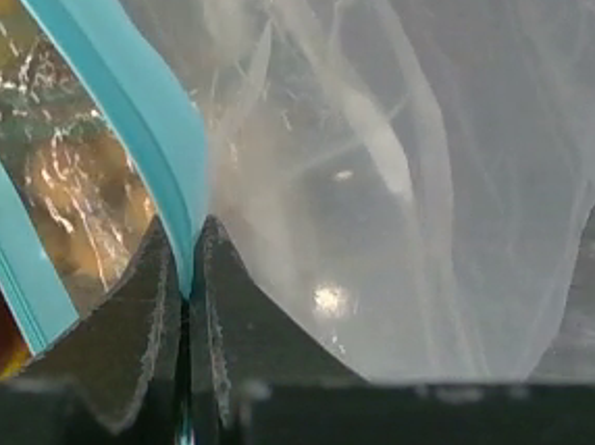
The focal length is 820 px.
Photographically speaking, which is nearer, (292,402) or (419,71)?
(292,402)

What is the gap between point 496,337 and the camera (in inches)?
14.28

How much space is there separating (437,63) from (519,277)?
95 mm

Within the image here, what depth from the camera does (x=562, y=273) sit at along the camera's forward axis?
0.35 metres

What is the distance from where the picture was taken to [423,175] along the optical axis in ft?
1.13

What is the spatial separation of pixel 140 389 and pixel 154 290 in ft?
0.10

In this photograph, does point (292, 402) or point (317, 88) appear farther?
point (317, 88)

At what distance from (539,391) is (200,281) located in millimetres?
78

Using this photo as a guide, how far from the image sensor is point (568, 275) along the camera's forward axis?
34.7 centimetres

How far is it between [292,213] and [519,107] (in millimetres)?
102

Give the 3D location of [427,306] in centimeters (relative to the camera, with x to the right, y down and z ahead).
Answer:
(5.4, 3.5, 36.3)

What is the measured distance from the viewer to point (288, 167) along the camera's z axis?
35.1 cm

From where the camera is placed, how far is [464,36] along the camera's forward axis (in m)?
0.32

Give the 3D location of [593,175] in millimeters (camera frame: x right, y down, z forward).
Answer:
(114, -19, 330)

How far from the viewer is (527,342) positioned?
36.1 cm

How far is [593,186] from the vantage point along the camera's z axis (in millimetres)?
332

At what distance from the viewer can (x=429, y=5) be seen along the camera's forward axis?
32.2cm

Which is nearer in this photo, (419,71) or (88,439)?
(88,439)

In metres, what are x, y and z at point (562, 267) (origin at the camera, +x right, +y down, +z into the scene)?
(0.106, 0.017, 0.346)

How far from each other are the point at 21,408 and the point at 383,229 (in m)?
0.33
